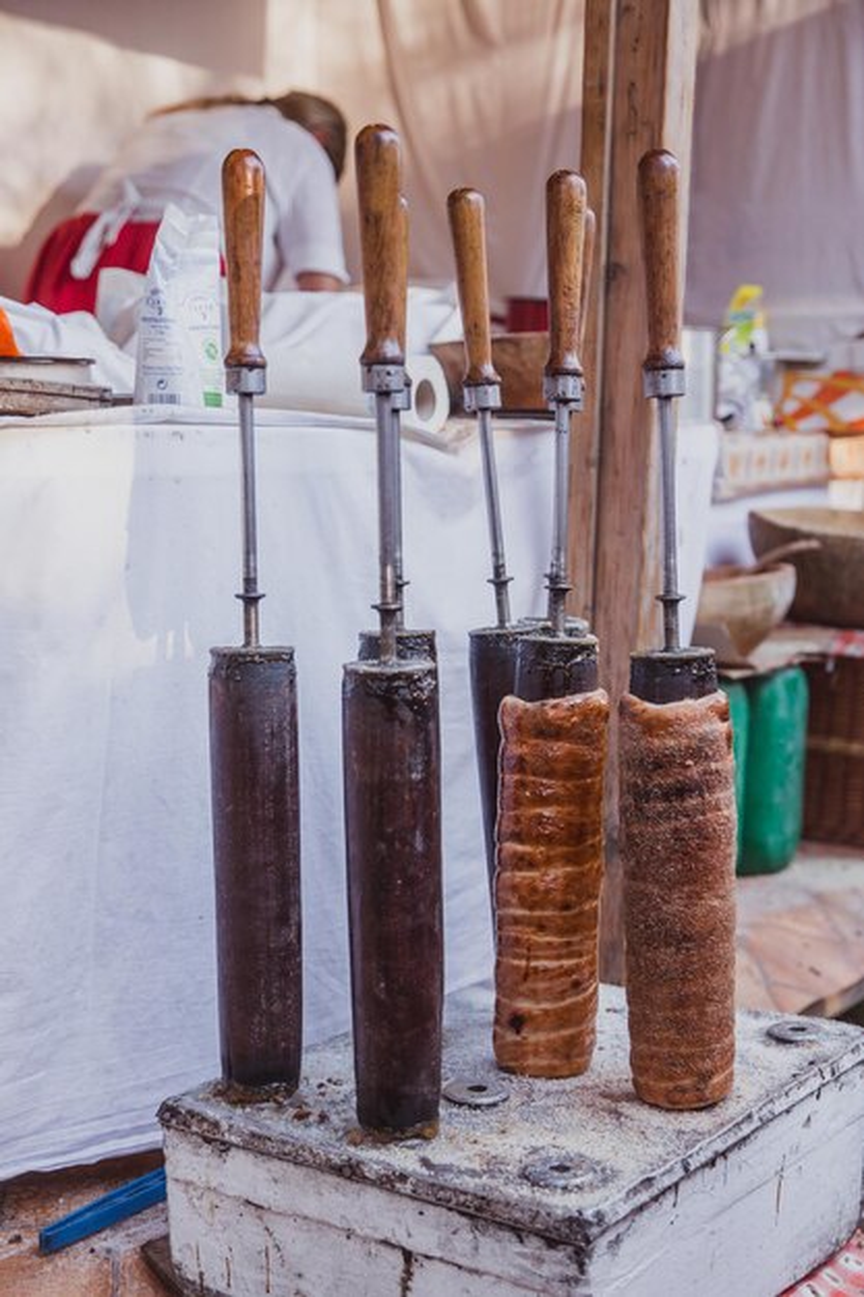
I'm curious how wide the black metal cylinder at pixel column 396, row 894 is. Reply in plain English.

Around 0.05 m across.

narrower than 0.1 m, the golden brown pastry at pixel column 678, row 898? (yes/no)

yes

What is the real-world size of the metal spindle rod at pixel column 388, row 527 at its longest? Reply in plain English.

It measures roughly 0.16 m.

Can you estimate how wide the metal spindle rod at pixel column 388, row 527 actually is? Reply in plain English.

I'd put it at 0.01 m.

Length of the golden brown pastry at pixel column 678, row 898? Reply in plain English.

It's about 0.24 m long.

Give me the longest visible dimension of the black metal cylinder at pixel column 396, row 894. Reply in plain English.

I'd put the black metal cylinder at pixel column 396, row 894 at 0.27 m.

